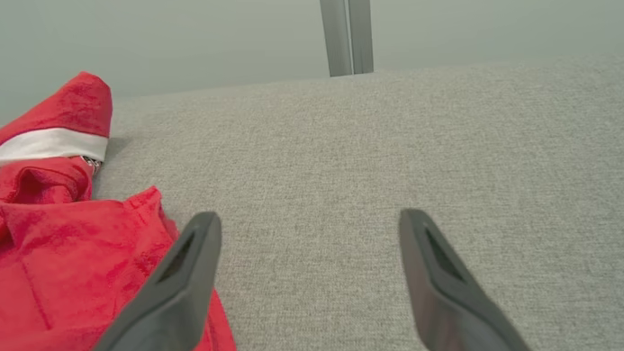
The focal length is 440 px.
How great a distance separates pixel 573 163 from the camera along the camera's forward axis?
265mm

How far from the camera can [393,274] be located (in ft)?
0.697

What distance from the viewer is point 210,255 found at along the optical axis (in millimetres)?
98

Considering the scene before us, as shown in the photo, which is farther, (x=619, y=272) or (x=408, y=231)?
(x=619, y=272)

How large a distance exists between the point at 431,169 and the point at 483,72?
0.558 ft

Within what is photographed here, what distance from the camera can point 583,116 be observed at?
307 millimetres

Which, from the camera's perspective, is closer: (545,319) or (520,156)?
(545,319)

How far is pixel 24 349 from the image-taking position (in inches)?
6.64

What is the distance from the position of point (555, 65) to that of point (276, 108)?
24.4 cm

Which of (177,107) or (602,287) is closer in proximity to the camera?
(602,287)

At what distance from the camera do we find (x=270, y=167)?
29.8 cm

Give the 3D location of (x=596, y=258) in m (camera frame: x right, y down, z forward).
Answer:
(0.131, 0.039, 0.207)

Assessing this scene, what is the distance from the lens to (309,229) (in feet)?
0.803

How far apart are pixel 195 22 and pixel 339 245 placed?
1.959ft

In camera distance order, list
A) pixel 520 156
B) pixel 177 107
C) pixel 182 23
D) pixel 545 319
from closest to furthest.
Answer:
pixel 545 319
pixel 520 156
pixel 177 107
pixel 182 23

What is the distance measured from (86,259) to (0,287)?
0.214 ft

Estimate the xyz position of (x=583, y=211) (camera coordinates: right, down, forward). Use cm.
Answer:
(14.0, 1.9, 23.2)

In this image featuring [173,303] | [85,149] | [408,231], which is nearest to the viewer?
[173,303]

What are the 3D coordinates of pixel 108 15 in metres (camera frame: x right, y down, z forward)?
(-0.337, -0.265, 0.724)

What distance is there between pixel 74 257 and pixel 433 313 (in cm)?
19.9

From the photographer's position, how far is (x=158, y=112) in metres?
0.414

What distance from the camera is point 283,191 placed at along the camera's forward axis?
275 millimetres

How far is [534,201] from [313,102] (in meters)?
0.200
